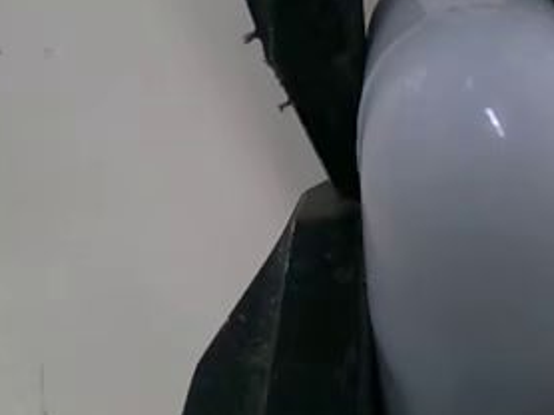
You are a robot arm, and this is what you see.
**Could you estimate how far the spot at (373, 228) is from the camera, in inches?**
2.5 inches.

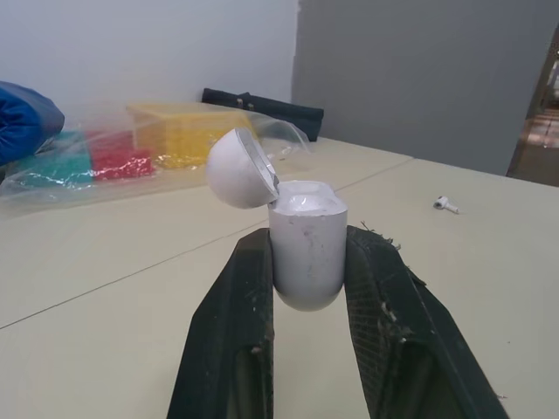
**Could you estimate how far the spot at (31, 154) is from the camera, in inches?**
15.2 inches.

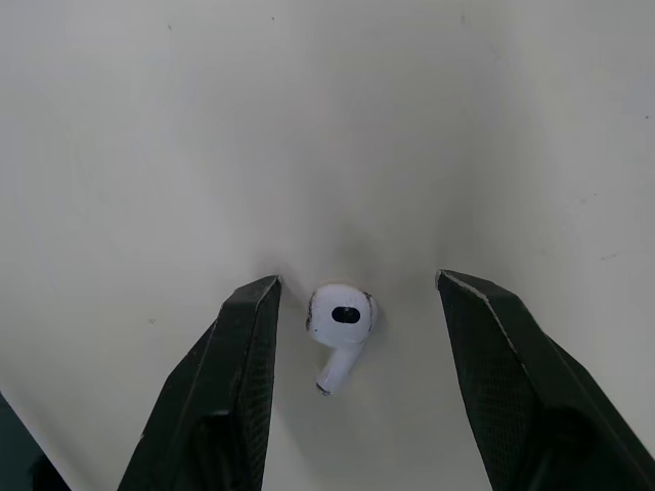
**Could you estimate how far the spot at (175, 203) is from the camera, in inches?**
3.8 inches.

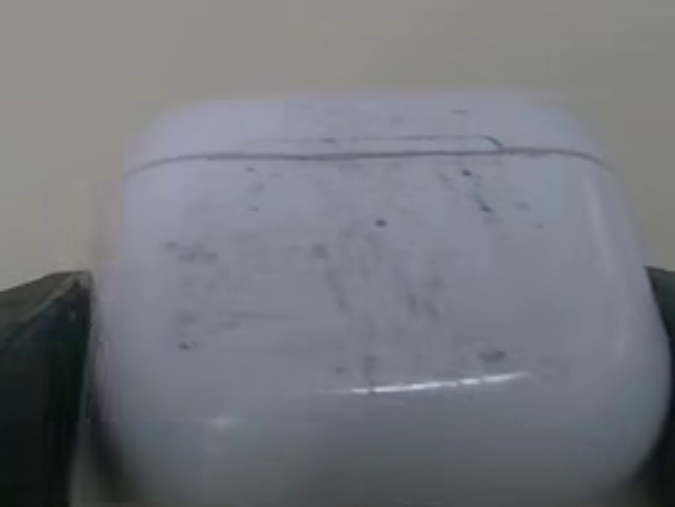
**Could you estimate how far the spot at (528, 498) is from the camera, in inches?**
3.2 inches.

